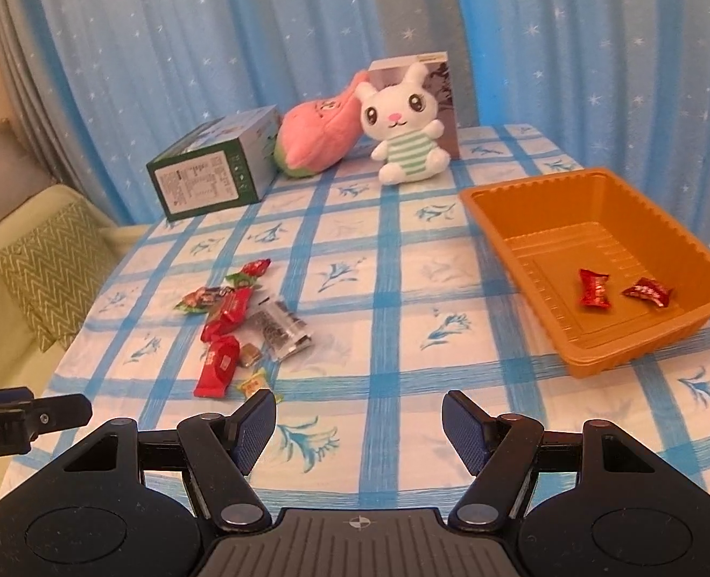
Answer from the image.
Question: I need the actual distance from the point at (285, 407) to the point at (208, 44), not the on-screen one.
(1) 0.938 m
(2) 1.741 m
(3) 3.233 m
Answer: (1) 0.938 m

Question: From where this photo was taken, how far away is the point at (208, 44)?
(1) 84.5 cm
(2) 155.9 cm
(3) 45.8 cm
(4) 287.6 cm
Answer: (1) 84.5 cm

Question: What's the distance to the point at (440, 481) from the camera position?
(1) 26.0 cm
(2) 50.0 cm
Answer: (1) 26.0 cm

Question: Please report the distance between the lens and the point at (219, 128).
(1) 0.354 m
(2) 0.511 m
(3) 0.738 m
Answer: (3) 0.738 m

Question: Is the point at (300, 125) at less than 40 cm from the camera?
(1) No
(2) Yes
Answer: (1) No

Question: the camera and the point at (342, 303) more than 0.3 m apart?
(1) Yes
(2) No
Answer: (1) Yes

